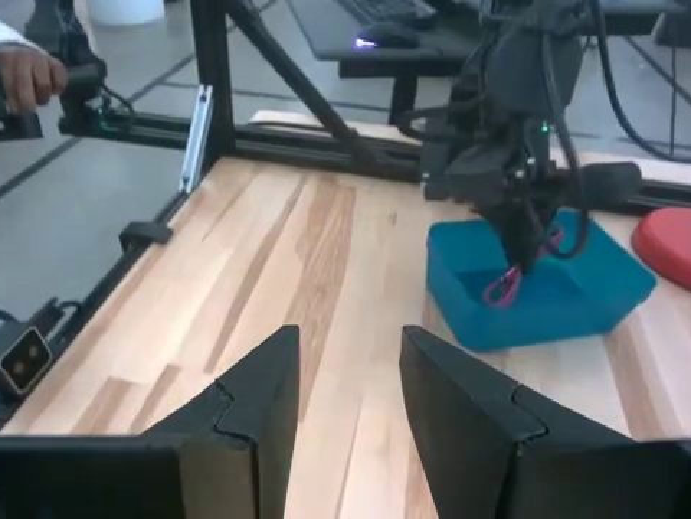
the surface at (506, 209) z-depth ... 43.8cm.
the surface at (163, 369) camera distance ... 40.3cm.
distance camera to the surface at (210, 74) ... 61.0cm.
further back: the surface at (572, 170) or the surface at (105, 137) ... The surface at (105, 137).
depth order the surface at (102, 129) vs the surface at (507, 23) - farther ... The surface at (102, 129).
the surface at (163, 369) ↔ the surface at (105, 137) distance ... 47.8cm.
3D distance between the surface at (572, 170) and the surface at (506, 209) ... 6.8cm.
